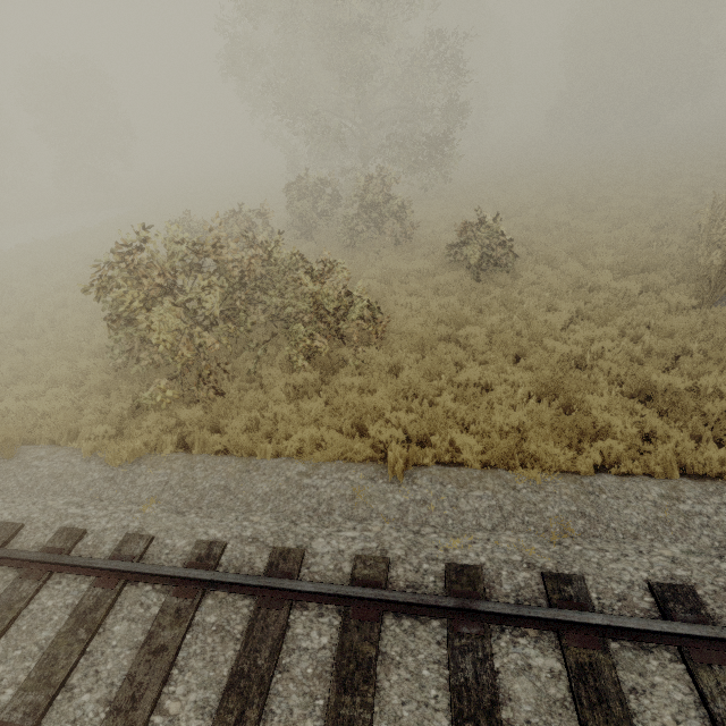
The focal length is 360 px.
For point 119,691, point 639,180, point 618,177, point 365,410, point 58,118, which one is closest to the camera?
point 119,691

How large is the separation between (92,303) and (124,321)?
6.44 meters

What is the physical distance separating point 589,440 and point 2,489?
9601 millimetres

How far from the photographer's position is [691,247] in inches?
460

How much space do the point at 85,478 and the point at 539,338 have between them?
904 centimetres

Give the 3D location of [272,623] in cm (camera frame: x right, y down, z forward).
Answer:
(-94, 272, 379)

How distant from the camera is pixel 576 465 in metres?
5.33

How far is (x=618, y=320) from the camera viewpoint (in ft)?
27.4

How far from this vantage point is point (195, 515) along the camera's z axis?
507 cm

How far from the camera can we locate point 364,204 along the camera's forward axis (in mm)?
14234

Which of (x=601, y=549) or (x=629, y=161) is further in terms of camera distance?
(x=629, y=161)

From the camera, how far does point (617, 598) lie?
12.2 feet

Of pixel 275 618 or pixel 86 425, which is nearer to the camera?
pixel 275 618

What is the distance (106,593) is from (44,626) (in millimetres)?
647

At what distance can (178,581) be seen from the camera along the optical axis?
4.21 meters

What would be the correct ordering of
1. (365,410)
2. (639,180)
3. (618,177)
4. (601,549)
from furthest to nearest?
(618,177) > (639,180) > (365,410) > (601,549)

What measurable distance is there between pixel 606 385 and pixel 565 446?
74.8 inches

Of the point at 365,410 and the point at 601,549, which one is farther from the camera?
the point at 365,410

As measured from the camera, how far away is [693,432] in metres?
5.97

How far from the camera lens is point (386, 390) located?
7.05 meters

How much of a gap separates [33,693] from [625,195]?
990 inches
